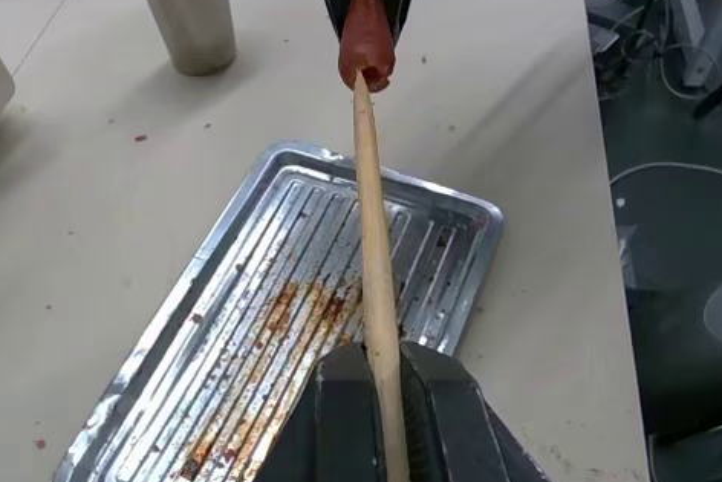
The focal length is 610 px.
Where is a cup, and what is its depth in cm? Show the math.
Position in the image: (187, 9)
Edge pixels: (154, 17), (228, 5)
Span in the image = sqrt((228 - 154)^2 + (17 - 5)^2) = 75 px
Physical span: about 4.6 cm
Distance = focal length * physical span / span in the image = 610 * 4.6 / 75 = 37.4 cm
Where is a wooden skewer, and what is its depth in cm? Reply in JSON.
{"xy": [374, 283], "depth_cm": 10.1}
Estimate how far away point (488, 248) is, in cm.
30.1
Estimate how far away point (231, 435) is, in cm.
26.4
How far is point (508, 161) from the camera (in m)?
0.342
